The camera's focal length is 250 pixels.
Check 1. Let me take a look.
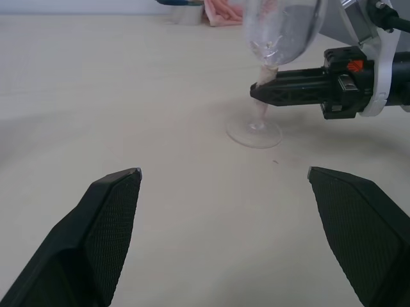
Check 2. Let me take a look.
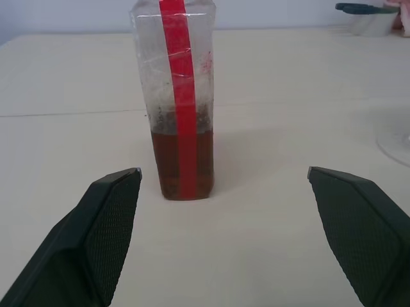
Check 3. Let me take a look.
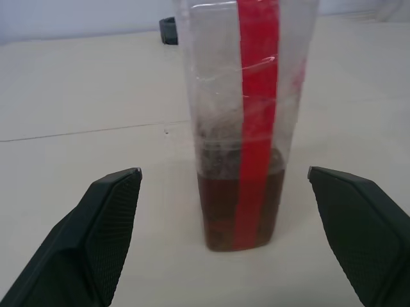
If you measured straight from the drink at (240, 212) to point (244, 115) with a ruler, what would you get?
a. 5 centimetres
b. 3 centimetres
a
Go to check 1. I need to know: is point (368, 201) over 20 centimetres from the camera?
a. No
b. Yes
a
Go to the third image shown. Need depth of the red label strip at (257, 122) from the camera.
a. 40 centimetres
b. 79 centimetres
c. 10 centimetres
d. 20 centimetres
c
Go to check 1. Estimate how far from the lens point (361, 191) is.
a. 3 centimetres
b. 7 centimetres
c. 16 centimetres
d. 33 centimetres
b
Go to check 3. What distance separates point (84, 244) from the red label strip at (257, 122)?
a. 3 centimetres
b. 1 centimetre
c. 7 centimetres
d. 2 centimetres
c
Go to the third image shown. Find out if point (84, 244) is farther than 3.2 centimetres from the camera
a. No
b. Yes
b
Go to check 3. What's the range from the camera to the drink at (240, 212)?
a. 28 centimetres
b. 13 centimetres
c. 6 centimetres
b
